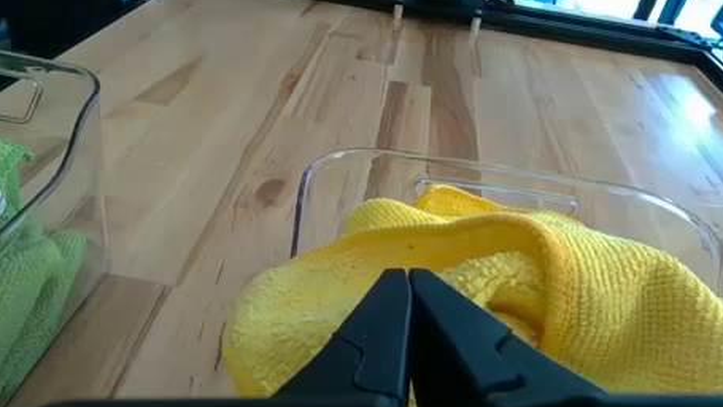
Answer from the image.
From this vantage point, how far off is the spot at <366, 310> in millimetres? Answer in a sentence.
The depth is 83 millimeters.
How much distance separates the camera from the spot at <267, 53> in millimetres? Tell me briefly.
554 millimeters, roughly.
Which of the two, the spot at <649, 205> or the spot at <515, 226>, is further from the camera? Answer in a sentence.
It's the spot at <649, 205>.
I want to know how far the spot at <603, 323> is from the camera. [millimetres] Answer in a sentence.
It's about 113 millimeters away.
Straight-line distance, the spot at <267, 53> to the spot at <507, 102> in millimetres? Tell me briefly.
Roughly 259 millimeters in a straight line.
